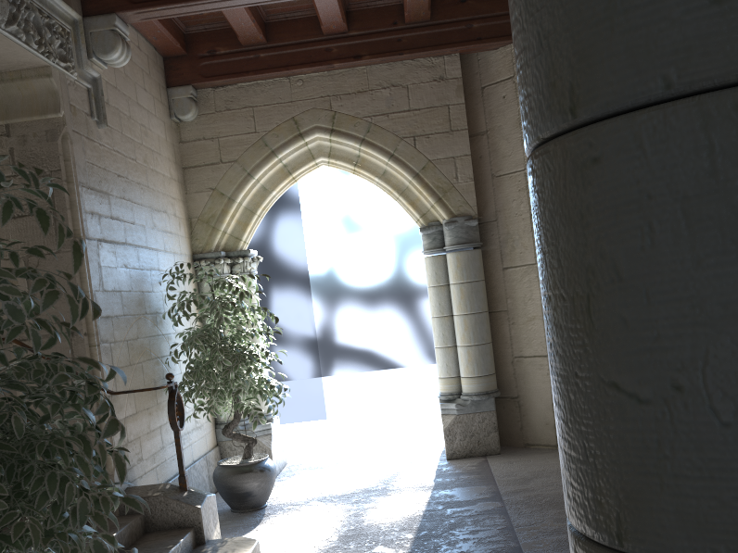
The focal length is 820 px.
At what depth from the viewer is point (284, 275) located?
26.2ft

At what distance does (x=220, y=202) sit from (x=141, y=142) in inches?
38.3

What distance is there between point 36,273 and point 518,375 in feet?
15.6

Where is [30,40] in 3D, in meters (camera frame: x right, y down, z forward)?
(-1.52, -1.06, 3.80)

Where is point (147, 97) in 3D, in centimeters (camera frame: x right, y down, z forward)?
(-147, -118, 556)

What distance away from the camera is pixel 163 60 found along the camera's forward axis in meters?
6.06

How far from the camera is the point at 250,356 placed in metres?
4.86

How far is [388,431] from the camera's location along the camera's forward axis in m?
7.68

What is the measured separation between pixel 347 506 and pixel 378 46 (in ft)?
10.5

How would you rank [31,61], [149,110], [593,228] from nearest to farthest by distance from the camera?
[593,228] < [31,61] < [149,110]

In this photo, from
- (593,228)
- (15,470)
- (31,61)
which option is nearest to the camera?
(593,228)

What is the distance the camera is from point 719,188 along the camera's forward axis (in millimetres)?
387

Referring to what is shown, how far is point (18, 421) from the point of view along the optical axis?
1.66 metres

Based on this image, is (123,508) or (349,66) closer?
(123,508)

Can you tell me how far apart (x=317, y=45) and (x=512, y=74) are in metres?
1.41

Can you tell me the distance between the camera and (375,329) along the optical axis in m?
7.92

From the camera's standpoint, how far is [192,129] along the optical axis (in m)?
6.18

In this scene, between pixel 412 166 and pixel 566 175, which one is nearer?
pixel 566 175

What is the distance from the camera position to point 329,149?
6.27 m

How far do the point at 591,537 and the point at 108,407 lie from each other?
1.51 m

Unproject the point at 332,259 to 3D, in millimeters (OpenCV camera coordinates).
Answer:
(-353, -157, 7968)

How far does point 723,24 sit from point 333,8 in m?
5.38

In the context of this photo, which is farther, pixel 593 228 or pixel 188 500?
pixel 188 500
